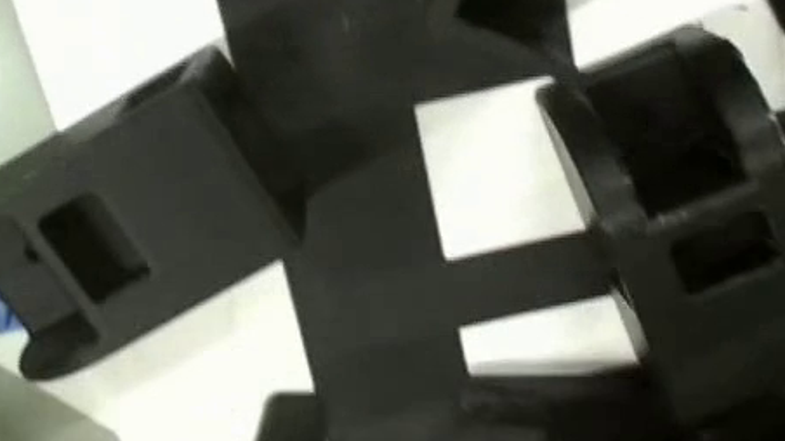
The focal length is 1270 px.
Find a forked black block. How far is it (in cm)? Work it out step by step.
Location: (181, 200)
Edges: (0, 294), (245, 153)
Apparent size = sqrt((245 - 0)^2 + (294 - 153)^2) = 283 px
Actual size: about 6.6 cm
Depth = focal length * actual size / apparent size = 1270 * 6.6 / 283 = 29.6 cm
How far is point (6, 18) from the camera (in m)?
0.306
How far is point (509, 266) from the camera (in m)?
0.335
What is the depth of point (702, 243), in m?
0.297
